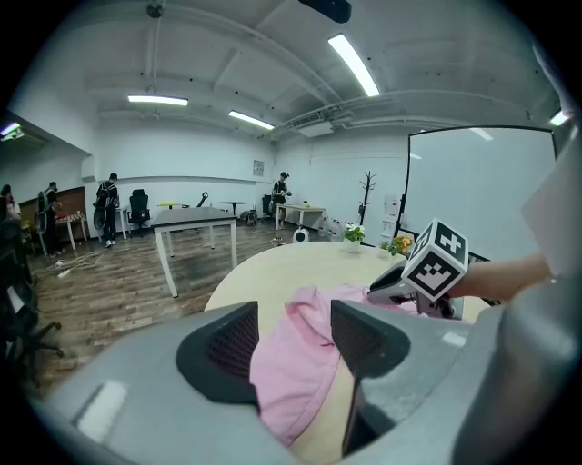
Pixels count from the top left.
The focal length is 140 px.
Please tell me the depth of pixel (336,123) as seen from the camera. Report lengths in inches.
101.3 in
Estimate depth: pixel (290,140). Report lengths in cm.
430.4 cm
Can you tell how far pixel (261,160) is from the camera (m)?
4.589 m
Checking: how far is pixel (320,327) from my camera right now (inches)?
8.2 in
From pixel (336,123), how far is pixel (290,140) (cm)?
220.1 cm
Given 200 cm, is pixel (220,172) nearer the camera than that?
No
